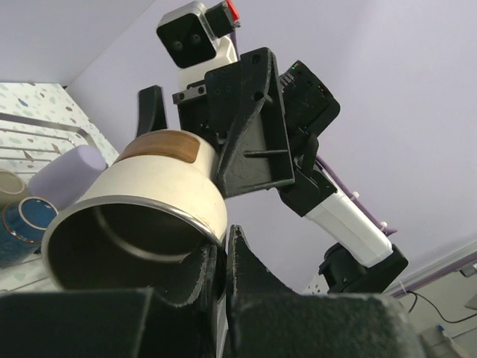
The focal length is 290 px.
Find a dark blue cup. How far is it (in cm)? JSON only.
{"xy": [25, 220], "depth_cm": 34.0}
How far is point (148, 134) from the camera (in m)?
0.154
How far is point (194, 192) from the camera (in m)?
0.120
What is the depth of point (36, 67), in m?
0.631
